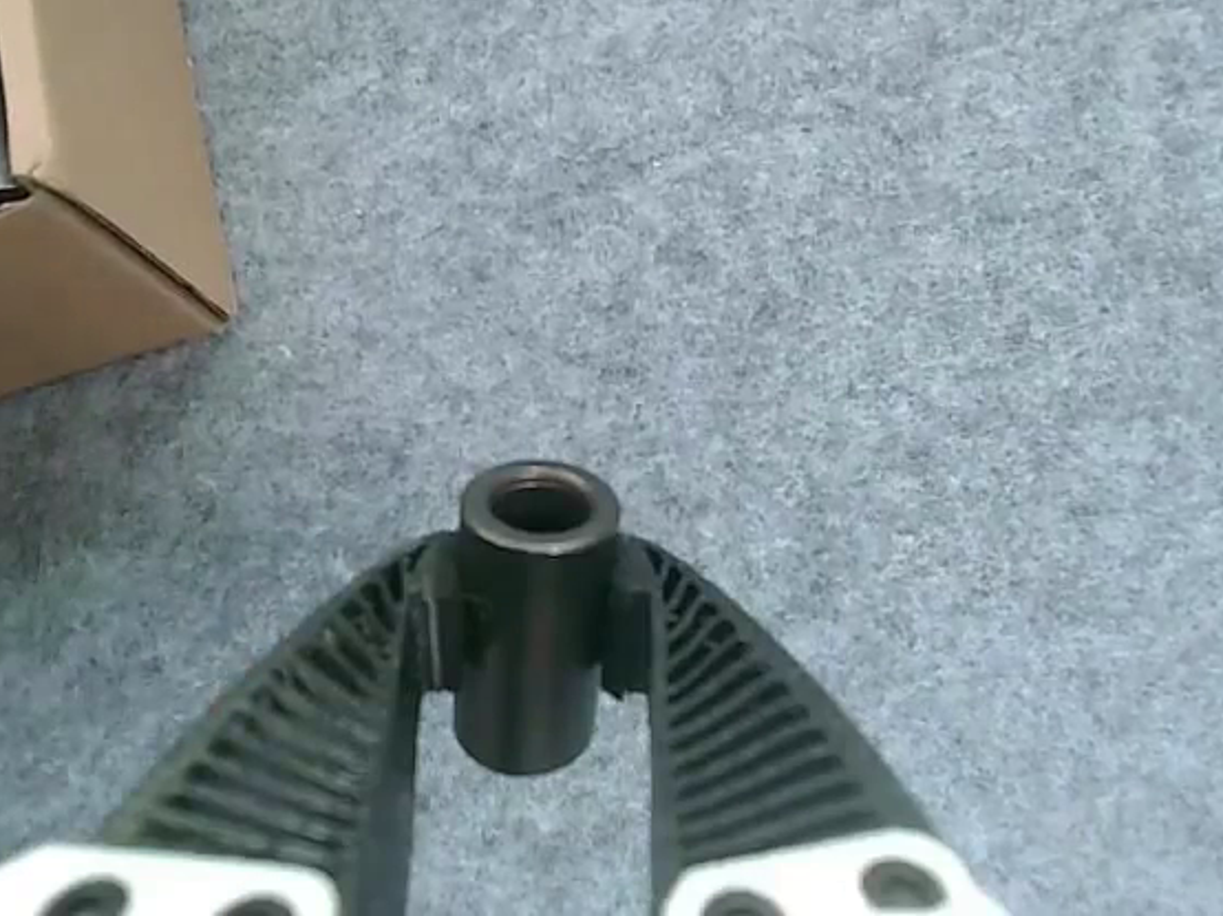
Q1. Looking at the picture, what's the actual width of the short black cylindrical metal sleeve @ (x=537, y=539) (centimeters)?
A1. 1.6 cm

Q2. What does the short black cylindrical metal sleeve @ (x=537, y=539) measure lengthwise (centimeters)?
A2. 4.0 cm

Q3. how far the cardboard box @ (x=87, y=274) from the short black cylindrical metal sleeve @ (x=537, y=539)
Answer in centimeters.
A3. 10.6 cm

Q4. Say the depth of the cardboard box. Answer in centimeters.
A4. 16.9 cm

